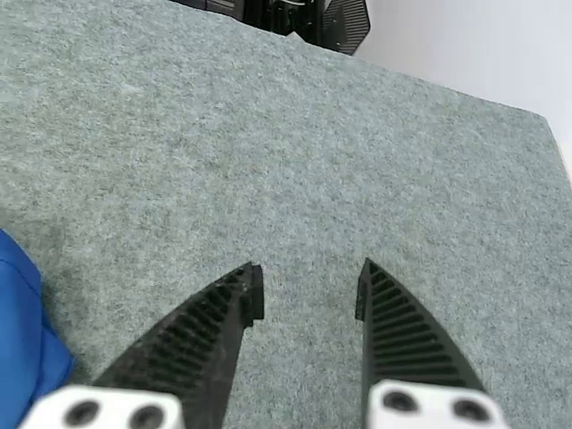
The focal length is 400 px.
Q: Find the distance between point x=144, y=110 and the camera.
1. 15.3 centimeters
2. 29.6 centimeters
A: 2
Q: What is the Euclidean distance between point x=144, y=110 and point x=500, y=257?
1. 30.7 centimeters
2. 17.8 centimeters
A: 1
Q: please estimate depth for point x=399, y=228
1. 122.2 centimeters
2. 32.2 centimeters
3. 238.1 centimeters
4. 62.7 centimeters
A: 2
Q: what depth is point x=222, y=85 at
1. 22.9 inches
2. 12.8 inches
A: 2
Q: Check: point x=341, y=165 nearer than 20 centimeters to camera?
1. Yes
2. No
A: 2
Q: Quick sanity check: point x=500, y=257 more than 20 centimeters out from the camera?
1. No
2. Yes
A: 2
